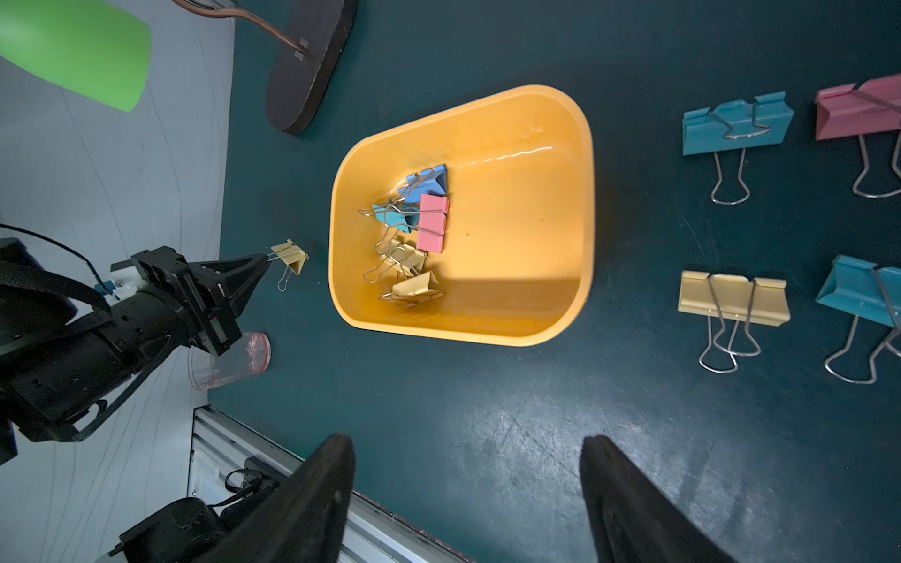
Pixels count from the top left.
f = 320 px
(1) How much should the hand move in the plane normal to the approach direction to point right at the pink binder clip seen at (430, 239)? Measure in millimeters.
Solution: 30 mm to the left, 22 mm down
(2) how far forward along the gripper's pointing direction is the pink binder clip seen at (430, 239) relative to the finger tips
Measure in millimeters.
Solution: 231 mm
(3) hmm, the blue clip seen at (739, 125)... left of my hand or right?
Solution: right
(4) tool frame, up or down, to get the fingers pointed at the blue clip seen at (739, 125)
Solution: up
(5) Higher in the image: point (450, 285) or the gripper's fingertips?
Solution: point (450, 285)
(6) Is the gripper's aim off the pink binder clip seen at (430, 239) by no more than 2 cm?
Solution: no
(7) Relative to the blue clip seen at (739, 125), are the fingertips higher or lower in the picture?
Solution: lower
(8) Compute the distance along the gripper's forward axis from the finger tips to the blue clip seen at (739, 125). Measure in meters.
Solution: 0.152 m
